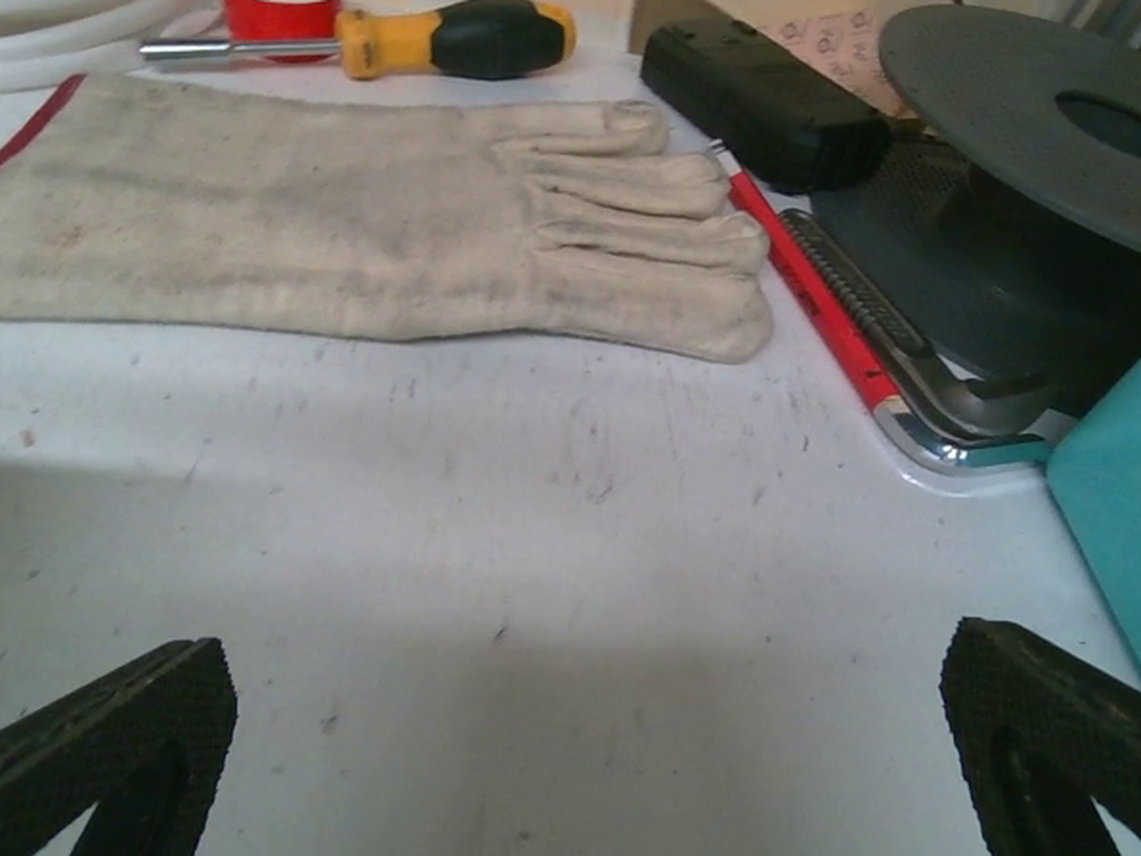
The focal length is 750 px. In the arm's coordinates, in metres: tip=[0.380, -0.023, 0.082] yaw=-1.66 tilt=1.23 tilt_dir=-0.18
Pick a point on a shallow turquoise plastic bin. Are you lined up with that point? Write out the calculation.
Shallow turquoise plastic bin: pixel (1119, 467)
Where the gripper would land if it went straight down: (499, 813)
Error right in the picture: about 0.164 m
Error up in the picture: about 0.089 m
Picture right, in the arm's axes = (cos(yaw), sin(yaw)) = (cos(-1.66), sin(-1.66)) = (-0.089, -0.996)
Picture up, in the arm's axes = (-sin(yaw), cos(yaw)) = (0.996, -0.089)
Move = error right * picture right + error up * picture up = 0.164 * (-0.089, -0.996) + 0.089 * (0.996, -0.089) = (0.074, -0.171) m
Goal = tip + move = (0.380, -0.023) + (0.074, -0.171) = (0.454, -0.194) m
Length of the move = sqrt(0.074^2 + (-0.171)^2) = 0.186 m
Lined up (within 0.02 m)? 0.186 >= 0.02, so no
